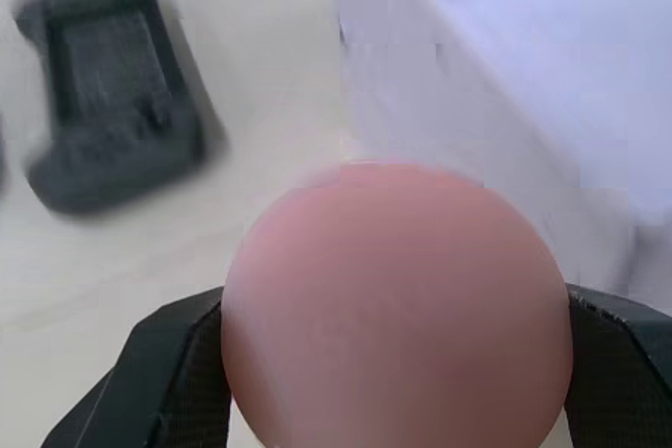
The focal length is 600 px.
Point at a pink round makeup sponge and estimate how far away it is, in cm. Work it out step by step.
Position in the image: (397, 358)
Edge pixels: (223, 336), (570, 336)
Span in the image = 570 - 223 = 347 px
Real span ≈ 4.9 cm
Depth = focal length × real span / span in the image = 600 × 4.9 / 347 = 8.5 cm
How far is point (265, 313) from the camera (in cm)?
8.0
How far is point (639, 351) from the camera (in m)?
0.07
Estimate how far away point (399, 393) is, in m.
0.08
